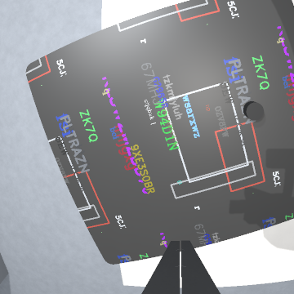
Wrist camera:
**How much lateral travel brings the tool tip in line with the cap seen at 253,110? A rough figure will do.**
Right: 0.11 metres.

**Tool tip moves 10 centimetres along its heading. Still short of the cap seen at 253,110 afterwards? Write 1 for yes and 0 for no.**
1

